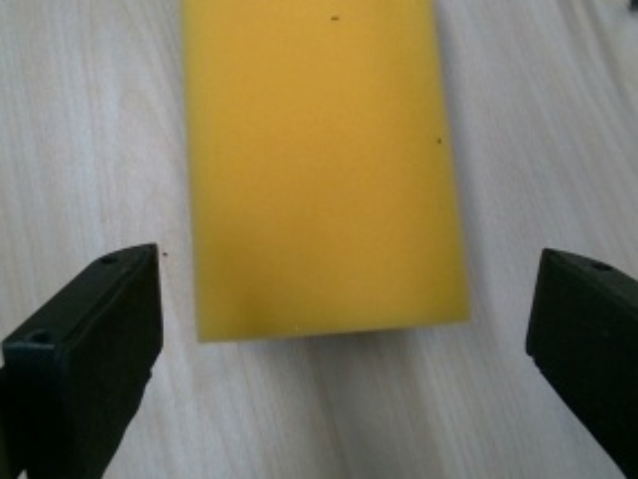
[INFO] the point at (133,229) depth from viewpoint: 158 millimeters.
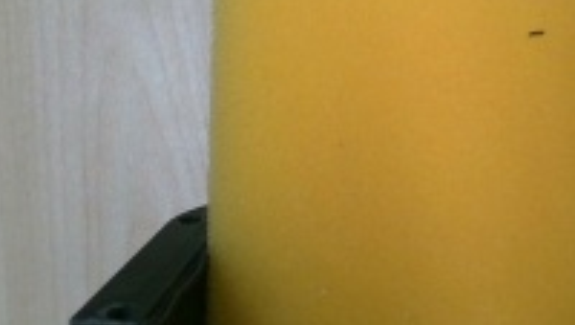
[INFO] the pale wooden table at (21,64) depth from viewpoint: 173 millimeters.
